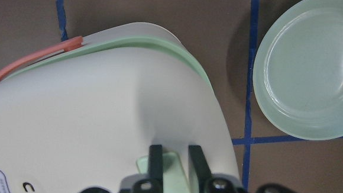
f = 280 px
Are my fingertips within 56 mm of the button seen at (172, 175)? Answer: yes
